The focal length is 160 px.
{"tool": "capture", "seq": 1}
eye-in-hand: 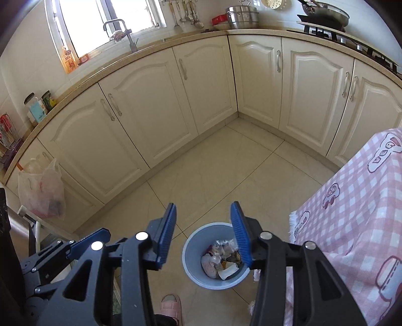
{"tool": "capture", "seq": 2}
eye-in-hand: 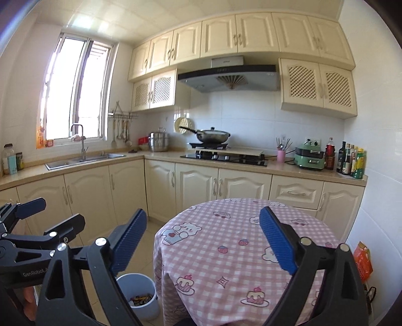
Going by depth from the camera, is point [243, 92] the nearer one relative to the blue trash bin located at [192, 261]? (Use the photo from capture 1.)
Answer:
No.
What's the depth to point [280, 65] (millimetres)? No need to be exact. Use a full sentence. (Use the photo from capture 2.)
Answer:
In camera coordinates, point [280, 65] has a depth of 1039 millimetres.
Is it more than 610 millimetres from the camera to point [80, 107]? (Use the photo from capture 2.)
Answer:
Yes.
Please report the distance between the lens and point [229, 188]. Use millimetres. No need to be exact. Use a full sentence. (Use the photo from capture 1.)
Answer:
Relative to the camera, point [229, 188] sits at a depth of 917 millimetres.
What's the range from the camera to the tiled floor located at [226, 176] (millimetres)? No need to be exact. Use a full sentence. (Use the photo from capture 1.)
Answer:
Looking through the camera, the tiled floor located at [226, 176] is about 979 millimetres away.
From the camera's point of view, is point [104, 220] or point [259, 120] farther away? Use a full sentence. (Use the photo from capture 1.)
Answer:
Between point [104, 220] and point [259, 120], the one that lies farther from the camera is point [259, 120].
